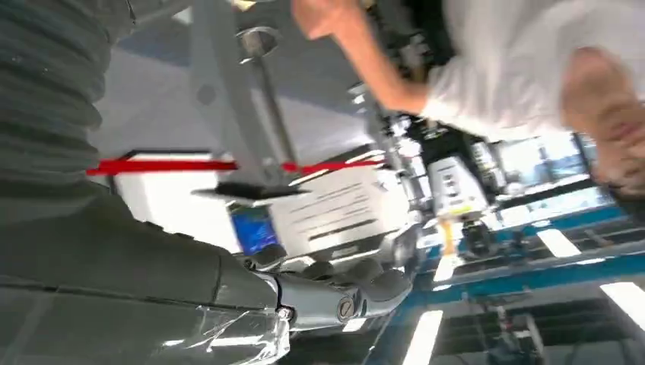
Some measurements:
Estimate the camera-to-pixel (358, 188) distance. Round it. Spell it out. eight hundred three centimetres
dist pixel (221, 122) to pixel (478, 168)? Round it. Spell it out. one hundred forty-two centimetres
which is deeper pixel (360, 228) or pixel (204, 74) pixel (360, 228)
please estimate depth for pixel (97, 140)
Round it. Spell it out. two hundred seventy-seven centimetres
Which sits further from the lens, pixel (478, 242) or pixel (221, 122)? pixel (478, 242)
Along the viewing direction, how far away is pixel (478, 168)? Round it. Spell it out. one hundred eighty-eight centimetres
